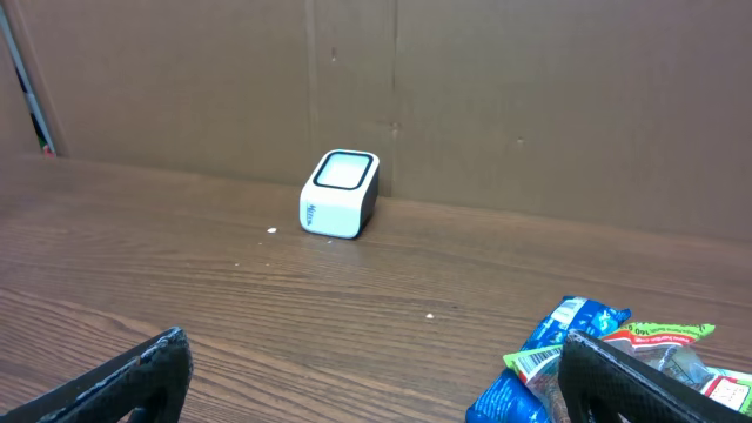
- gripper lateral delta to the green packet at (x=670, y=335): right 20.6 centimeters
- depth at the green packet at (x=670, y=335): 26.3 centimeters
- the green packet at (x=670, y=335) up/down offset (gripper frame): down 11.8 centimeters
